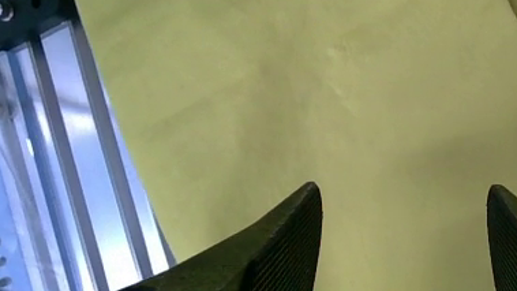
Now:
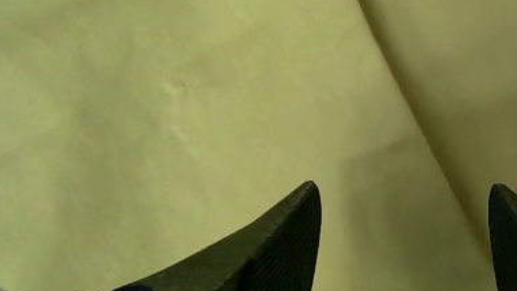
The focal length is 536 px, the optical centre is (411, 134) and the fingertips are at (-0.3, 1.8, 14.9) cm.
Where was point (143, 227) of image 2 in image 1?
[304, 166]
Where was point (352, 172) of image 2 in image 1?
[488, 127]
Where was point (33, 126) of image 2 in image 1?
[226, 77]
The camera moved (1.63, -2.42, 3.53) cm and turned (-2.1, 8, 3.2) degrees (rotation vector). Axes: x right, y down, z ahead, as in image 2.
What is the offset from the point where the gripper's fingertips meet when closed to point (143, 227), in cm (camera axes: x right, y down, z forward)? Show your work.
Match in image 1: (304, 166)
Lens distortion: small
With the camera's turn undone = (304, 166) rotated by (2.1, -8, -3.2) degrees = (225, 155)
Disparity in x = 225 − 143 = 82 px
Pixels from centre = 225 − 411 = -186 px
Depth = (focal length × move right − pixels from centre × move ahead) ÷ disparity = (536 × 1.63 − (-186) × 3.53) ÷ 82 = (873.68 − (-656.58)) ÷ 82 = 1530.26 ÷ 82 = 18.7 cm
Right of the camera = (x − centre x) × depth ÷ focal length = (143 − 411) × 18.7 ÷ 536 = -9.3 cm
Down from the camera = (y − centre y) × depth ÷ focal length = (227 − 134) × 18.7 ÷ 536 = 3.2 cm
Offset = (right, down, depth) − fingertips = (-9.3, 3.2, 18.7) − (-0.3, 1.8, 14.9) = (-9.0, 1.4, 3.8) cm
Is that point where the fingertips would close? no
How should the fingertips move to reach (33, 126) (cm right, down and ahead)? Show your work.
Match in image 1: (226, 77)
Lens distortion: small
With the camera's turn undone = (226, 77) rotated by (2.1, -8, -3.2) degrees = (133, 66)
Disparity in x = 133 − 33 = 100 px
Pixels from centre = 133 − 411 = -278 px
Depth = (focal length × move right − pixels from centre × move ahead) ÷ disparity = (536 × 1.63 − (-278) × 3.53) ÷ 100 = (873.68 − (-981.34)) ÷ 100 = 1855.02 ÷ 100 = 18.6 cm
Right of the camera ≈ -13.3 cm
Down from the camera ≈ -0.3 cm
Offset = (right, down, depth) − fingertips = (-13.3, -0.3, 18.6) − (-0.3, 1.8, 14.9) = (-13.0, -2.1, 3.7) cm
Is that point where the fingertips would close? no
